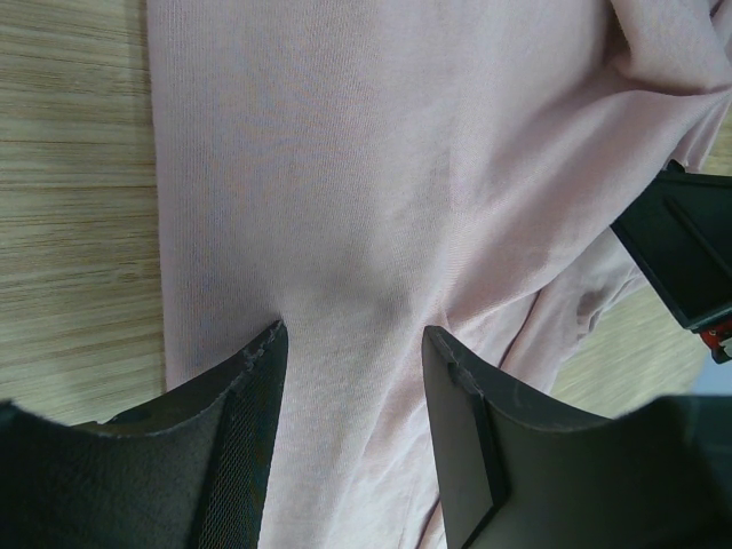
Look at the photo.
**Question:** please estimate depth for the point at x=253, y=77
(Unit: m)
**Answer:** 0.111

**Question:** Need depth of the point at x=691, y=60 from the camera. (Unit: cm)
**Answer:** 17.7

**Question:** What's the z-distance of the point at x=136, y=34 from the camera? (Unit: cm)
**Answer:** 9.7

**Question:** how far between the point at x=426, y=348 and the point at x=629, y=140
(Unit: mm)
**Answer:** 127

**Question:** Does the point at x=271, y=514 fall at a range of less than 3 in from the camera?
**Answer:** no

